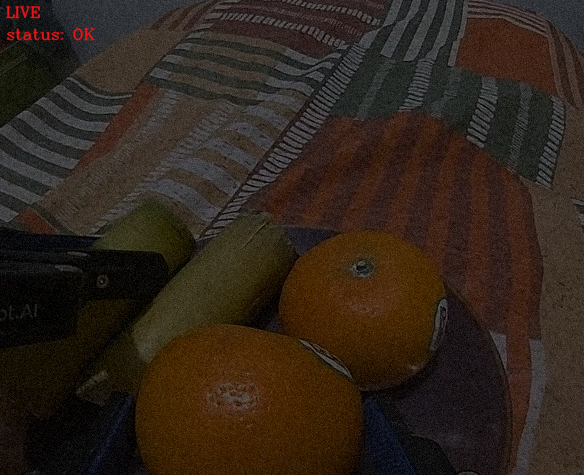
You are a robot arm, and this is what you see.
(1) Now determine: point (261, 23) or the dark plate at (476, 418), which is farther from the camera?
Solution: point (261, 23)
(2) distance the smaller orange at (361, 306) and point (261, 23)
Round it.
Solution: 40 cm
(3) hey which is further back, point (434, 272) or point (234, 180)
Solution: point (234, 180)
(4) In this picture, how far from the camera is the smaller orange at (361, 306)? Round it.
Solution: 13 cm
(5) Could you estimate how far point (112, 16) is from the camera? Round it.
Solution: 121 cm
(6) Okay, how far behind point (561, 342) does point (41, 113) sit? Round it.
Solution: 18 cm
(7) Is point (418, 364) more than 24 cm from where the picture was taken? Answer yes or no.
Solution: no
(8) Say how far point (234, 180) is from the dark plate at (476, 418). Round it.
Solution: 20 cm
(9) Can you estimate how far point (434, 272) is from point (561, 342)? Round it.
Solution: 8 cm
